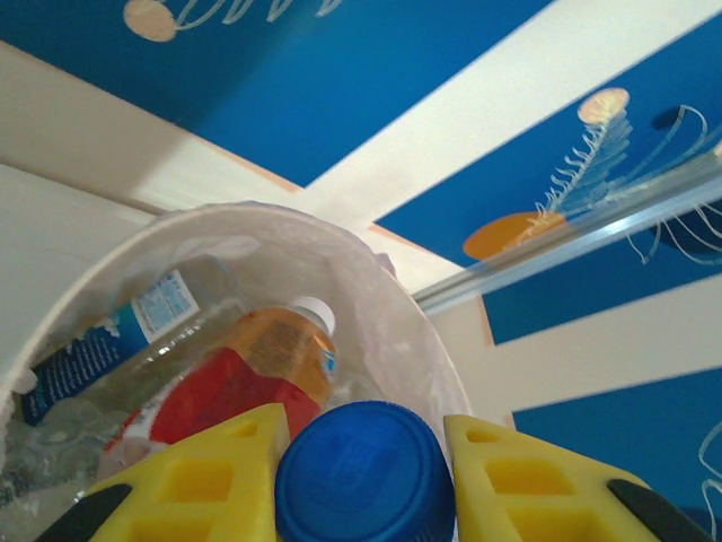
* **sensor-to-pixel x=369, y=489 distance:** 6.8 cm
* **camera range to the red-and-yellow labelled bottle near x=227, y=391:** 16.3 cm
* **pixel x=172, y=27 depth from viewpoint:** 34.2 cm
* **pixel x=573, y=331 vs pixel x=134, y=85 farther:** pixel x=573, y=331
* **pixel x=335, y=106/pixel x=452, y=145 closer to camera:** pixel x=335, y=106
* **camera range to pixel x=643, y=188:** 62.0 cm
